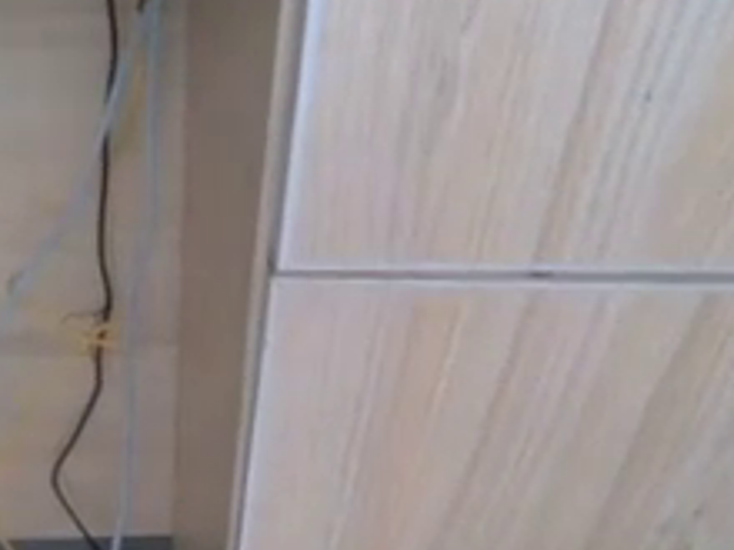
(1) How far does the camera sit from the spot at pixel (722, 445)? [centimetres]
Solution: About 48.2 centimetres.
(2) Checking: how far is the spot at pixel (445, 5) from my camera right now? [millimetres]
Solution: About 323 millimetres.
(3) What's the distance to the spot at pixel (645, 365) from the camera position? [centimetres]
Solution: About 43.9 centimetres.
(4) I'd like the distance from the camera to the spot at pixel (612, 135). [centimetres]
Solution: About 36.1 centimetres.
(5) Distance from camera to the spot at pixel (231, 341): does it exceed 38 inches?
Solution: No.
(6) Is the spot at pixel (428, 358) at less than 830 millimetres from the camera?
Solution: Yes.
